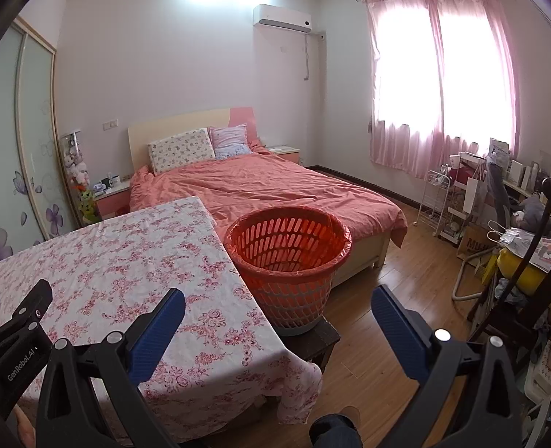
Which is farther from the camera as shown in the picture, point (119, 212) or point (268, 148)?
point (268, 148)

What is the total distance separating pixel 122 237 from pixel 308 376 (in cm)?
51.7

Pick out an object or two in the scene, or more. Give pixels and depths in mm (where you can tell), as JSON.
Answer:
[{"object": "wire rack", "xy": [437, 203]}, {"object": "cluttered desk", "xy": [528, 221]}, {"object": "orange slatted basket", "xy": [287, 257], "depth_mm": 655}, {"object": "salmon cover", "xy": [266, 188], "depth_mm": 1479}, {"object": "low dark stool", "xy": [317, 339], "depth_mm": 519}]

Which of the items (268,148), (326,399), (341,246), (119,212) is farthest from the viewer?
(268,148)

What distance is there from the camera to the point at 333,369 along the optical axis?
81.2cm

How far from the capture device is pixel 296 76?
2.618 meters

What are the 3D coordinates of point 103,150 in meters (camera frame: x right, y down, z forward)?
(-1.819, -0.771, 1.764)

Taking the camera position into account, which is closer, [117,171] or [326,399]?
[326,399]

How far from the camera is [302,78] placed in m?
2.673

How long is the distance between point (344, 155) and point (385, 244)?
1.953 m

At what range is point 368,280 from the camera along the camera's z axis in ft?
4.276

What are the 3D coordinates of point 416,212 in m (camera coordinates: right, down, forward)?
(1.544, -0.128, 2.116)

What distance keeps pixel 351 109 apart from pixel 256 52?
4.734 ft

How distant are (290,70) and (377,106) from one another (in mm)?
1270

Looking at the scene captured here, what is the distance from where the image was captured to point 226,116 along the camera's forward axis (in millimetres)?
2326

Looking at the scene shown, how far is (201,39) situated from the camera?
179.5 cm

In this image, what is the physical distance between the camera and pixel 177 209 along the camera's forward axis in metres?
0.602

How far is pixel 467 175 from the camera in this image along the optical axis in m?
1.289
